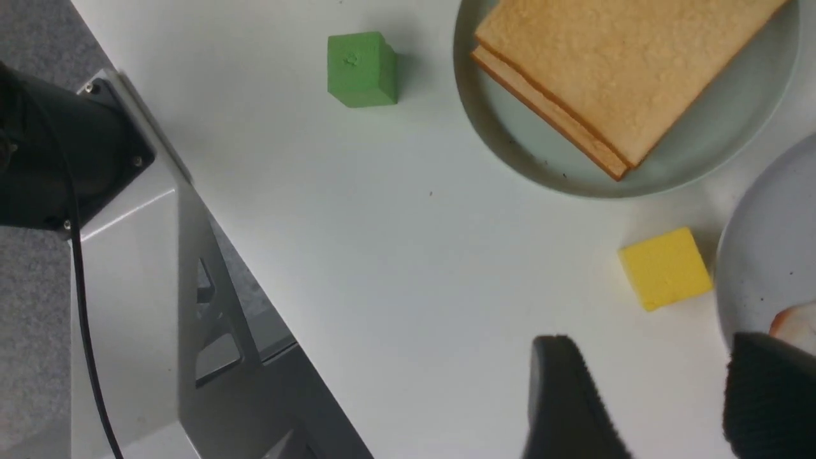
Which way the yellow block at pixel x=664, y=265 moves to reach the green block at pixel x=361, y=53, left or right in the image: left.
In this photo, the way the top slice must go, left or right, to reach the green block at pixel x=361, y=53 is left.
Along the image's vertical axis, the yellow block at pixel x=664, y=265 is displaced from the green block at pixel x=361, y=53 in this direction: down.
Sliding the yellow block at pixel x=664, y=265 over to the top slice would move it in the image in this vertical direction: up.
